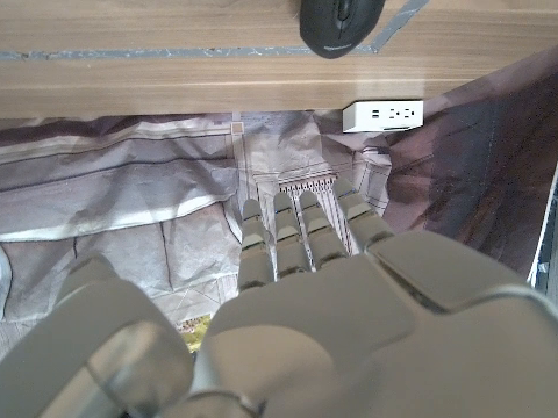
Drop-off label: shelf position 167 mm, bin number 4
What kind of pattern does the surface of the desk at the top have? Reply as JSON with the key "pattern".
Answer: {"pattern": "wood grain"}
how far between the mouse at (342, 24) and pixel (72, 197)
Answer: 593 millimetres
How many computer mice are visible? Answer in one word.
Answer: One
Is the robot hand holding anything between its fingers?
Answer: No, the robot hand isn't holding anything.
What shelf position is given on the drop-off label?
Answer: The shelf position given is 167 mm.
